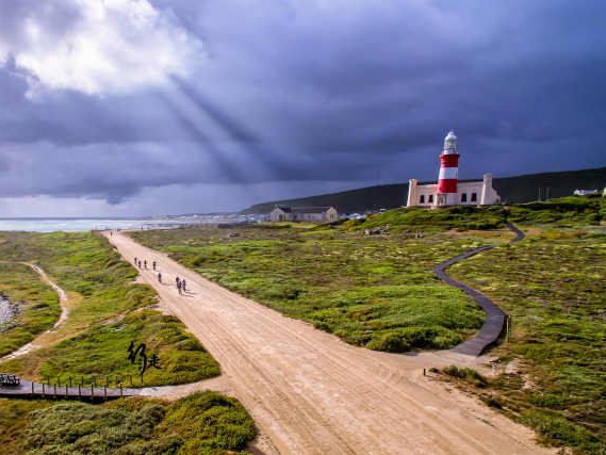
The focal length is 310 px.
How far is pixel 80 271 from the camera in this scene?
58280 mm

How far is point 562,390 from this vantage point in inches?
533

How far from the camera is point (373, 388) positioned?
46.6 feet

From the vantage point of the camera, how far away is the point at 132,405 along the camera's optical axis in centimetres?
1358

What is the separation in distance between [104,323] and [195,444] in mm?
23161

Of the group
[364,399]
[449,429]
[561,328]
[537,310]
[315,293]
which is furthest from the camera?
[315,293]

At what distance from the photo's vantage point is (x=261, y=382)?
15155 mm

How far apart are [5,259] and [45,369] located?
8318 centimetres

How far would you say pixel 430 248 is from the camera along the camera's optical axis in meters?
58.7

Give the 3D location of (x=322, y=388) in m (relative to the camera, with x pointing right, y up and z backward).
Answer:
(0.89, -7.46, -14.28)

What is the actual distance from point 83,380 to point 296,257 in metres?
42.1

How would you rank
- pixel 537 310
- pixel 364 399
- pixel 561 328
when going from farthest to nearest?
pixel 537 310 → pixel 561 328 → pixel 364 399

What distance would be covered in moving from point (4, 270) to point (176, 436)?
74.3m

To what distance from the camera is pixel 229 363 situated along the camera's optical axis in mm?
17404

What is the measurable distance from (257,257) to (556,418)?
51.0 metres

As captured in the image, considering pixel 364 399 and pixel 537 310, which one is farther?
pixel 537 310

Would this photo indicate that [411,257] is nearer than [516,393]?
No

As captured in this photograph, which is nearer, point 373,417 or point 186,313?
point 373,417

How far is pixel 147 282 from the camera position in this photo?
40724 mm

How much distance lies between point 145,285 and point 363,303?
27.3 meters

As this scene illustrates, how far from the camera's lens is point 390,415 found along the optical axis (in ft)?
40.1

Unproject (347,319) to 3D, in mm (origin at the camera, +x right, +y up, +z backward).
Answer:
(3454, -7113, -23836)

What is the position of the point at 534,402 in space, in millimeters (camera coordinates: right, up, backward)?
(9559, -7250, -12721)
